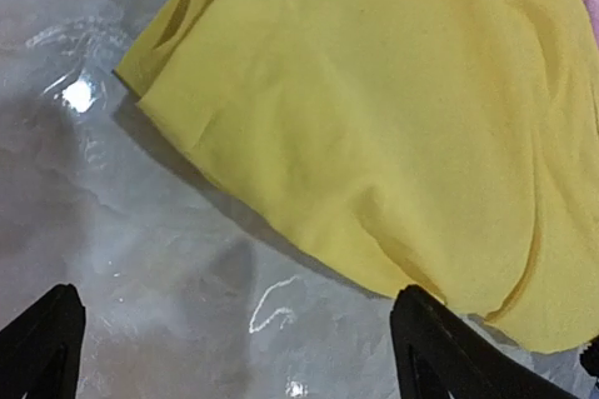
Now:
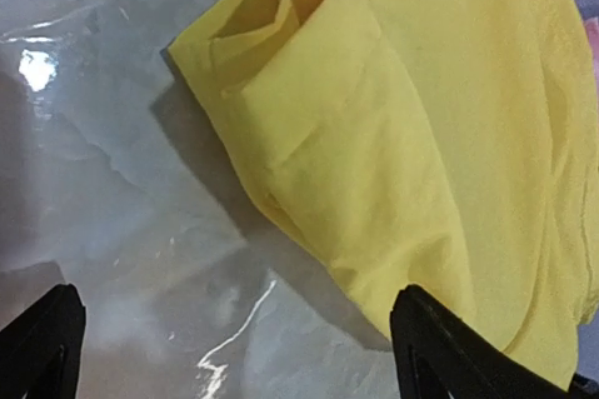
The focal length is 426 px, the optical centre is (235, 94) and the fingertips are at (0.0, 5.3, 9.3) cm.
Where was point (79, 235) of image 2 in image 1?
[86, 259]
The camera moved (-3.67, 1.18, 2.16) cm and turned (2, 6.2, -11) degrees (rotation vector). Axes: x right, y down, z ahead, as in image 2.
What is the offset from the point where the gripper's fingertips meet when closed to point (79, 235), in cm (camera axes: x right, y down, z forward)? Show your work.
Match in image 1: (86, 259)
Lens distortion: too large to triangulate
Depth by eye ≈ 11.3 cm
Right of the camera ≈ -4.5 cm
Down from the camera ≈ 4.1 cm
From the fingertips = (right, down, depth) − fingertips = (-4.5, 4.1, 11.3) − (0.0, 5.3, 9.3) = (-4.5, -1.2, 2.0) cm
Between the fingers? no
